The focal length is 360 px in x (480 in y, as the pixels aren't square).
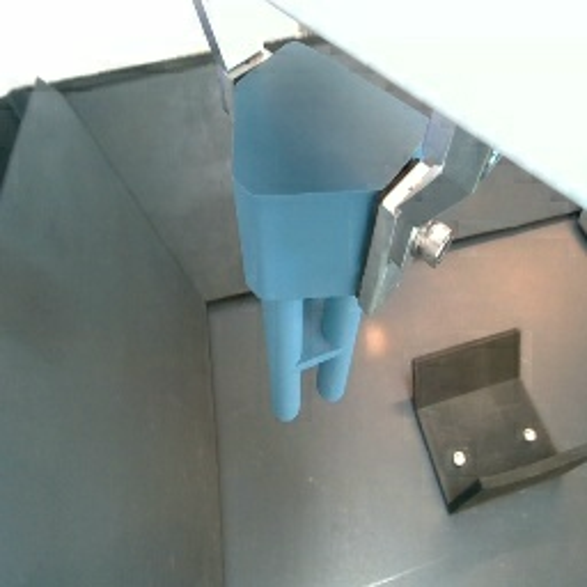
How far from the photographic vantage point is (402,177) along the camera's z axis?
4.77 inches

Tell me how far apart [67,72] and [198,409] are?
318 mm

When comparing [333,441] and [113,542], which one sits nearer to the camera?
[113,542]

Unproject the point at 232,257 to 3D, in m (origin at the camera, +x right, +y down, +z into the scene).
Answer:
(-0.064, -0.034, 0.426)

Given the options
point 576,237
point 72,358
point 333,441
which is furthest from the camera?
point 576,237

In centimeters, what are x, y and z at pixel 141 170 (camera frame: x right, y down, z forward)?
(-16.4, -10.6, 40.3)

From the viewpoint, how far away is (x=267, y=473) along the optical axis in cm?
34.9

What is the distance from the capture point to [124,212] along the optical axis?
1.264ft

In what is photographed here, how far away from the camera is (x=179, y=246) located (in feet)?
1.369

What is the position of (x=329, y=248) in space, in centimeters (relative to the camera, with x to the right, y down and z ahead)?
(1.6, -1.4, 13.8)

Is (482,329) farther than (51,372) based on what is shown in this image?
Yes

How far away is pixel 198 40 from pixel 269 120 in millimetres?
350

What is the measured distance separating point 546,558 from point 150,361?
0.378 m

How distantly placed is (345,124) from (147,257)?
0.304 m

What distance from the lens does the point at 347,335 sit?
0.200 meters

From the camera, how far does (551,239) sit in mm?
471

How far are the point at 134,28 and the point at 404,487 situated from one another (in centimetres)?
46.7

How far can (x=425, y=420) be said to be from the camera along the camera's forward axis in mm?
361

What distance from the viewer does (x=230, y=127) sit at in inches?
16.03

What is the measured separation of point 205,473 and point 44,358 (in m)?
0.153

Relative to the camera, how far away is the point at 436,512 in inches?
13.00

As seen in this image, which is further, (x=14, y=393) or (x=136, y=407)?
(x=136, y=407)

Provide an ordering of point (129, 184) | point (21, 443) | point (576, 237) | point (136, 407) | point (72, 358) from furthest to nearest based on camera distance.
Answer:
1. point (576, 237)
2. point (129, 184)
3. point (136, 407)
4. point (72, 358)
5. point (21, 443)
